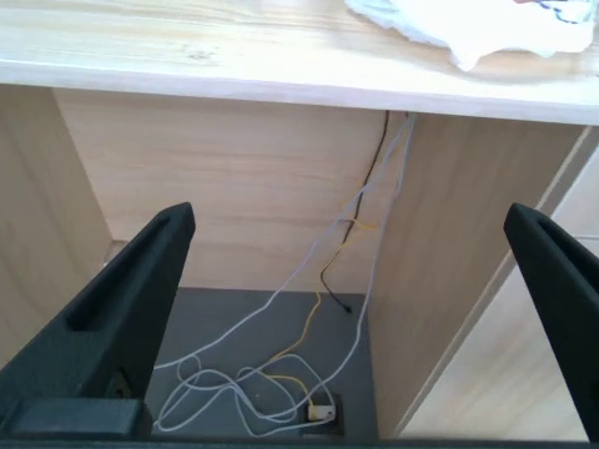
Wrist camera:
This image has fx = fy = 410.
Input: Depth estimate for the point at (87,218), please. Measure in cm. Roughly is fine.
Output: about 101 cm
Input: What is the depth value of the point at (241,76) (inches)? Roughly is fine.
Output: about 13 in
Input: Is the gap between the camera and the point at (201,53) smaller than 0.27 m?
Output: no
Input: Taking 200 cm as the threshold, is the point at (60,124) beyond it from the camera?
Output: no
